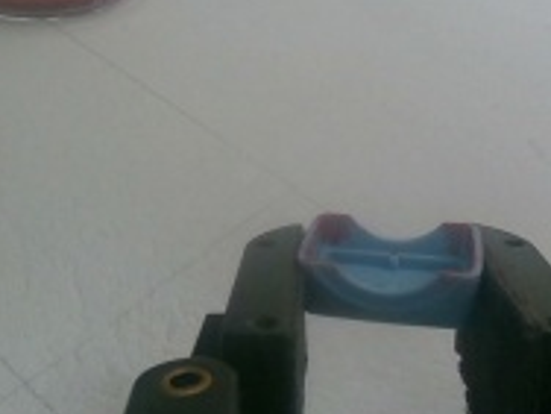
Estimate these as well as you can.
Prompt: distance from camera to pixel (x=455, y=101)?
A. 426 mm B. 78 mm C. 242 mm D. 137 mm
Response: C

Prompt: Say the depth of pixel (x=221, y=227).
A. 126 mm B. 178 mm C. 89 mm
Response: B

Prompt: Where along the depth axis is pixel (x=356, y=48), counting from the camera?
A. 67 mm B. 131 mm C. 256 mm D. 499 mm
Response: C

Prompt: does pixel (x=529, y=201) sit closer to the lens than pixel (x=315, y=66) does
A. No B. Yes
Response: B

Prompt: How far does the camera sit from pixel (x=148, y=245)?
A. 170 mm B. 79 mm
Response: A

Prompt: What's the range from the camera to pixel (x=526, y=101)?
A. 127 mm B. 33 mm C. 250 mm D. 64 mm
Response: C

